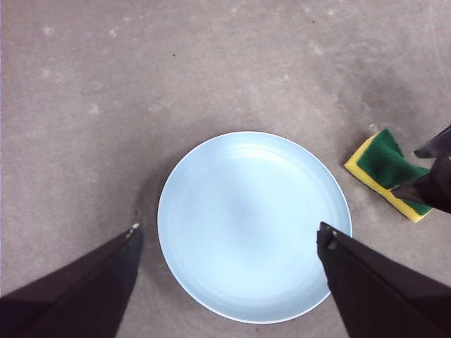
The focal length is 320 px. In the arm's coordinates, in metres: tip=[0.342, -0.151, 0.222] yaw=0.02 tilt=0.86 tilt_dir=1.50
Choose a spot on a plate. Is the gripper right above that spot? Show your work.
Plate: at (246, 200)
Spot straight below the gripper: (209, 295)
Offset right in the picture ~ 0.039 m
Offset up in the picture ~ 0.101 m
Picture right, in the arm's axes = (cos(yaw), sin(yaw)) = (cos(0.02), sin(0.02)) = (1.000, 0.020)
Picture up, in the arm's axes = (-sin(yaw), cos(yaw)) = (-0.020, 1.000)
Move = offset right * picture right + offset up * picture up = 0.039 * (1.000, 0.020) + 0.101 * (-0.020, 1.000) = (0.037, 0.102) m
Goal = tip + move = (0.342, -0.151) + (0.037, 0.102) = (0.379, -0.049) m
Distance to move = sqrt(0.037**2 + 0.102**2) = 0.109 m
Lined up (within 0.02 m)? 0.109 >= 0.02, so no
